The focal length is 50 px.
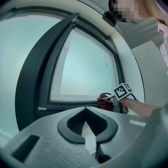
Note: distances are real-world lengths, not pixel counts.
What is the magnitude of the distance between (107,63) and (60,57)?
580 mm

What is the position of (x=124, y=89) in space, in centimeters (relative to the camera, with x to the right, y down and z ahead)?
(19.3, 2.8, 19.6)

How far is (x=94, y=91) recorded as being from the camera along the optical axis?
405mm

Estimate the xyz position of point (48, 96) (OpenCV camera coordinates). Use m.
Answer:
(-0.154, 0.053, 0.183)

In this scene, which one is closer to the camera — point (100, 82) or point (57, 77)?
point (57, 77)

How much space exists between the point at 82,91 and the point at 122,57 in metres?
0.92

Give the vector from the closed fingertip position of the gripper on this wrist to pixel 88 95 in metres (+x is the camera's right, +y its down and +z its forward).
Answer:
(0.027, 0.033, 0.256)

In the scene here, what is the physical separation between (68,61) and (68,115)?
0.34m

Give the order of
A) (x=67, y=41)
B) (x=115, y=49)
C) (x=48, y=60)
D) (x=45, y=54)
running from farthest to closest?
(x=115, y=49) > (x=67, y=41) > (x=48, y=60) > (x=45, y=54)

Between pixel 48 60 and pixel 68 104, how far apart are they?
220 mm

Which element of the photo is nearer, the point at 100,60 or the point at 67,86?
the point at 67,86

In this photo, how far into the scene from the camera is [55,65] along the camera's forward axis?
0.729 feet

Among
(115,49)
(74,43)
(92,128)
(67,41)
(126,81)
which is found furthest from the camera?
(115,49)

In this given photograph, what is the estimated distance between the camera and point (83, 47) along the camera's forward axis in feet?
1.42

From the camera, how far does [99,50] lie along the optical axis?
58.6cm

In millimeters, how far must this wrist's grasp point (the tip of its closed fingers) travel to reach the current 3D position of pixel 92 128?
51

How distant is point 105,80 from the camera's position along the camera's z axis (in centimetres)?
52.3

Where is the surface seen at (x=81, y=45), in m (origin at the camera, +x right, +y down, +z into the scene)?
(-0.028, -0.378, 0.418)

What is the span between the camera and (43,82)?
16.3cm

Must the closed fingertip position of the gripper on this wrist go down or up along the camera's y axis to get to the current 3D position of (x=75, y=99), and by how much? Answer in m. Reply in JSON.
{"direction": "down", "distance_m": 0.046}

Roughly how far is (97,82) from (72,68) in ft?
0.82

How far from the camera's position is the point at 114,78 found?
659 mm

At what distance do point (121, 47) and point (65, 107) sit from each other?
122.5 cm

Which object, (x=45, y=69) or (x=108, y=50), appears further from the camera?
(x=108, y=50)

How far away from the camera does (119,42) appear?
70.3 centimetres

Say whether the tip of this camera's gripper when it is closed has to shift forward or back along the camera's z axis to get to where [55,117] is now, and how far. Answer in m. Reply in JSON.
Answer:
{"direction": "back", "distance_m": 0.047}

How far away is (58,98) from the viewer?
0.847ft
